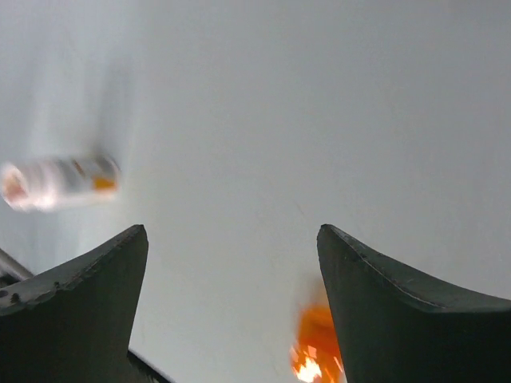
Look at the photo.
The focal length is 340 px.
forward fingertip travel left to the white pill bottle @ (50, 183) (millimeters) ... 121
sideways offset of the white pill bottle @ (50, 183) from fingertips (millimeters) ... 165 left
